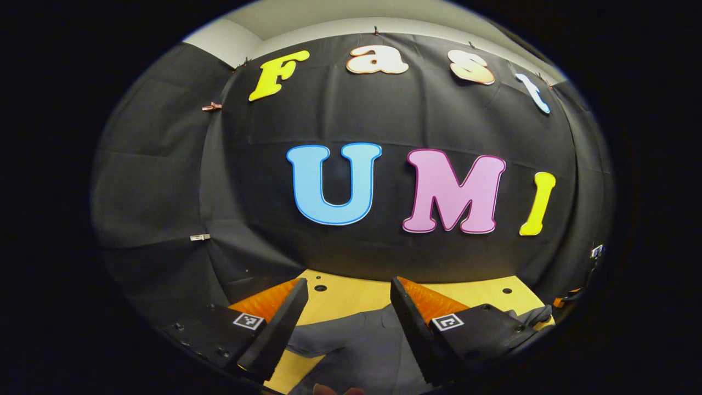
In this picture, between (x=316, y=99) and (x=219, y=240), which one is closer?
(x=316, y=99)

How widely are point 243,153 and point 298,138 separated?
29.7 cm

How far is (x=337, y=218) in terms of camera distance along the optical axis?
621 mm

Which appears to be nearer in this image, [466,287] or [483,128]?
[483,128]

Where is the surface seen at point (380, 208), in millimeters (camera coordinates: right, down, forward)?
(100, 27, 587)

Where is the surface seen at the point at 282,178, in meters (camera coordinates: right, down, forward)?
(-0.265, -0.100, 0.631)

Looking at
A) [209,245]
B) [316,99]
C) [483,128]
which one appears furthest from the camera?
[209,245]

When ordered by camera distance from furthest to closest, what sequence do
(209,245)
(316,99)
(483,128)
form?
(209,245)
(316,99)
(483,128)

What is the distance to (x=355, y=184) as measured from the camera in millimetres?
582

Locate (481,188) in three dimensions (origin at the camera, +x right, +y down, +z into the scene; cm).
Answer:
(42.7, -4.7, 45.8)

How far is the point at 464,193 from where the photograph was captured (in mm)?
485

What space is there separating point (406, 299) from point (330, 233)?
57.3cm

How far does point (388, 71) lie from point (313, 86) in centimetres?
29.5

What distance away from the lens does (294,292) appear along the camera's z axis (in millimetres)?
115

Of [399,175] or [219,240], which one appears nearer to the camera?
[399,175]

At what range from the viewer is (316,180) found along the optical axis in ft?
1.968

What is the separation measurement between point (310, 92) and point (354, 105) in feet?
0.612

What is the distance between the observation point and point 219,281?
62.5 cm

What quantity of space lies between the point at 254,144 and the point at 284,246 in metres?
0.540

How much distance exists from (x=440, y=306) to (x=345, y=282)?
0.721 m

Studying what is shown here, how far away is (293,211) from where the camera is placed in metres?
0.659

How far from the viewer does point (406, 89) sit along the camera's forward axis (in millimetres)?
471

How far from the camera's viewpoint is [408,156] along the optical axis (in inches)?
20.37
